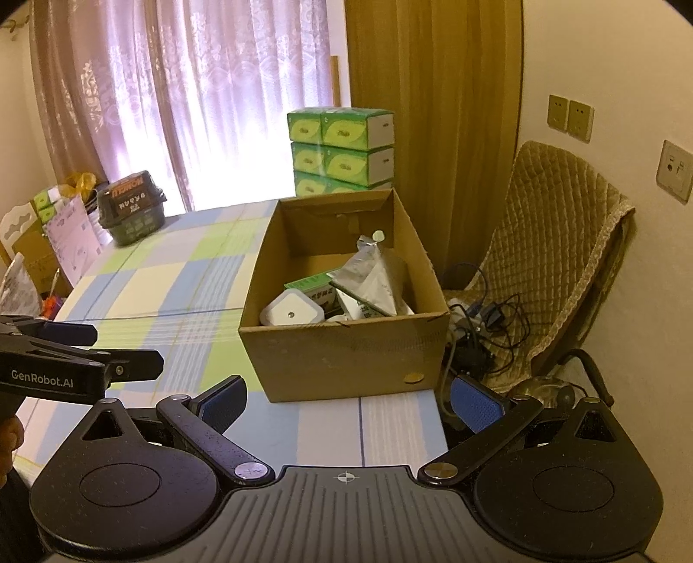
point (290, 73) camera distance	1308 mm
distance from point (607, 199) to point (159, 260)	992 mm
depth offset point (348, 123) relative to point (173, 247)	-116 mm
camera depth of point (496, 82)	691 mm
